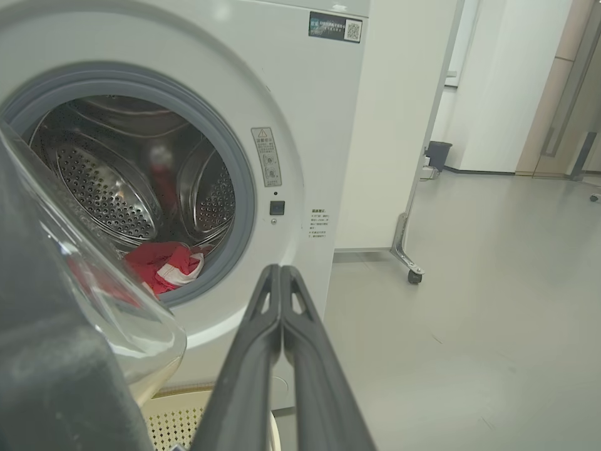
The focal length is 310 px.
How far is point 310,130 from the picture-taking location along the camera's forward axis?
0.39 m

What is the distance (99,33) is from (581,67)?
4.18 m

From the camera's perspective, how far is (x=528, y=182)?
3.42 m

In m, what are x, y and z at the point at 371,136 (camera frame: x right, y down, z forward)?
(0.234, -0.292, 1.046)

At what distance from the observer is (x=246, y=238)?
0.43 m

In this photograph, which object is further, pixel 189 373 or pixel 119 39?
pixel 189 373

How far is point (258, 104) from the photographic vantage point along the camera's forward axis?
366 mm

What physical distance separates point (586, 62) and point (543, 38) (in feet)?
2.10

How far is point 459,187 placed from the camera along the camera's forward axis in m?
2.78

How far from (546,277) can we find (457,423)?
3.345ft

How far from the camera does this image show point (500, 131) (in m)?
3.04

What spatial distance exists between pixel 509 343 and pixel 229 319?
2.873ft

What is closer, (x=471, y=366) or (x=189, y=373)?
(x=189, y=373)

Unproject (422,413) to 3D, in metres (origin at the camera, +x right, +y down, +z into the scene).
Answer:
(0.265, 0.410, 0.661)

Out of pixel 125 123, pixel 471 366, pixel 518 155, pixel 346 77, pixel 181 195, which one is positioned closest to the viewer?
pixel 346 77

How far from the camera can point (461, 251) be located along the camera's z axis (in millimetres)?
1486

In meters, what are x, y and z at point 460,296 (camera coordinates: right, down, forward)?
(0.574, 0.257, 1.129)

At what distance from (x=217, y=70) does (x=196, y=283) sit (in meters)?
0.28

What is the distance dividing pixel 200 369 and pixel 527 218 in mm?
2372

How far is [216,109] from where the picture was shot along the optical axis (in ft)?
1.18

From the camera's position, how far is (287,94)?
359 mm

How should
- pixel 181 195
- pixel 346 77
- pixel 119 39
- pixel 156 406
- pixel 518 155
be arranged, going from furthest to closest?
1. pixel 518 155
2. pixel 181 195
3. pixel 156 406
4. pixel 346 77
5. pixel 119 39

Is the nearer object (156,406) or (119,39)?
(119,39)
